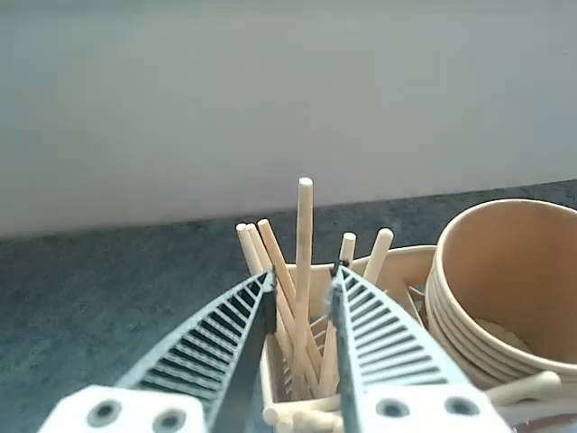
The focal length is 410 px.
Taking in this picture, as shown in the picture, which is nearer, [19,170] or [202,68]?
[202,68]

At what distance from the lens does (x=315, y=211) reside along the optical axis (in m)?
0.44

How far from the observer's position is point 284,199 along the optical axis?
433mm

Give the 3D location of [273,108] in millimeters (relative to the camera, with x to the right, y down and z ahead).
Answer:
(-13, -94, 358)

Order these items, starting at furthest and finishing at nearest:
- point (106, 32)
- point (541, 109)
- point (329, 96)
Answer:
1. point (541, 109)
2. point (329, 96)
3. point (106, 32)

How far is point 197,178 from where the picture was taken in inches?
15.74

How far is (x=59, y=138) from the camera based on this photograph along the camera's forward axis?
1.157 feet

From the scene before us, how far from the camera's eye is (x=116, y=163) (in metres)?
0.38

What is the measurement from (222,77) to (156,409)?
299mm

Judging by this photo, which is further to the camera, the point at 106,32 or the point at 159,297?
the point at 159,297

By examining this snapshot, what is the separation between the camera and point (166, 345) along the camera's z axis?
0.10m

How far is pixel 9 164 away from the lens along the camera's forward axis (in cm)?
36.5

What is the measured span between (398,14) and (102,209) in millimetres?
327

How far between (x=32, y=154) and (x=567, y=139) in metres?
0.52

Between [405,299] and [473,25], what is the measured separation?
0.812 feet

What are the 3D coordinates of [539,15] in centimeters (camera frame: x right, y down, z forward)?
(20.2, -16.1, 32.6)

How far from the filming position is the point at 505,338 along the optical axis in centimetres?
21.5

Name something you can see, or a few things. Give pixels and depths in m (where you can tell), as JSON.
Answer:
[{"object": "pale wall", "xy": [288, 90], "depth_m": 0.347}, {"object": "tall standing chopstick", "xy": [304, 226]}, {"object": "cups", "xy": [505, 271], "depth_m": 0.196}]
